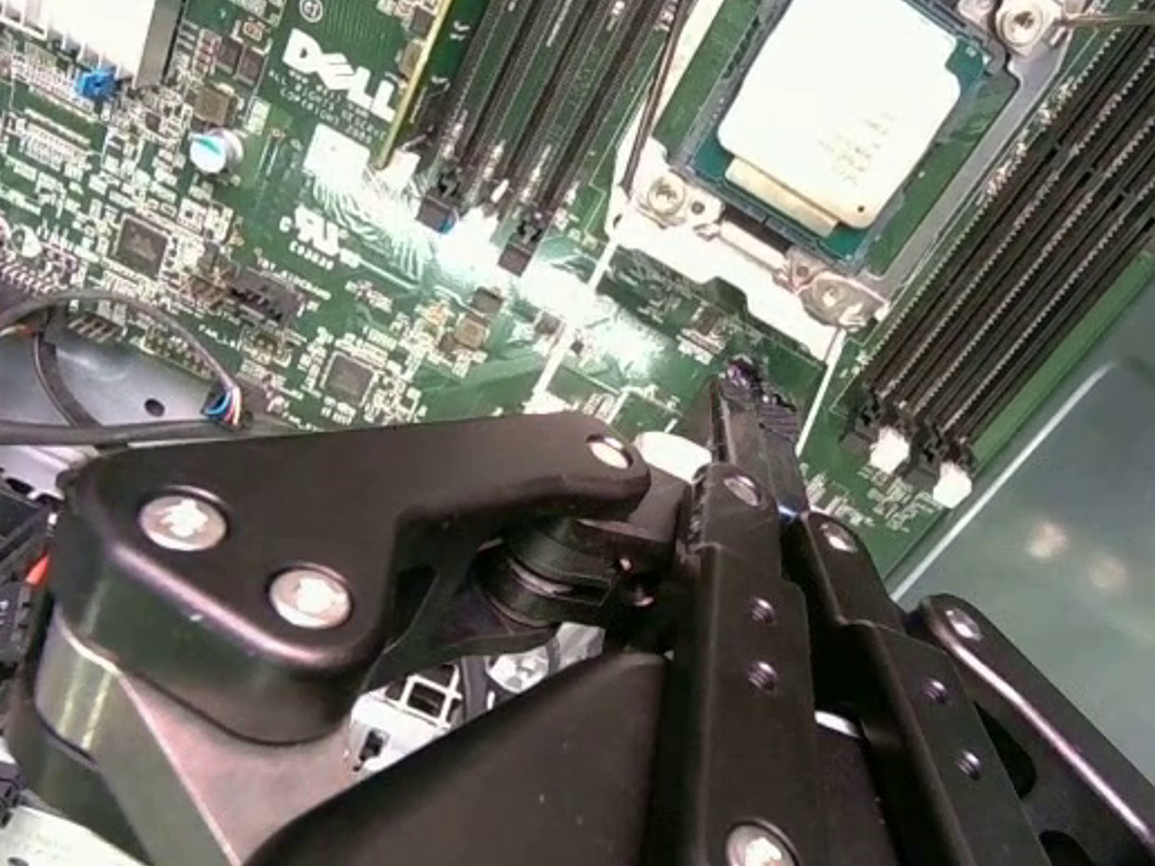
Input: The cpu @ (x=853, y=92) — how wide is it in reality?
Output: 4.2 cm
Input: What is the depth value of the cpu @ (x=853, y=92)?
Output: 19.1 cm
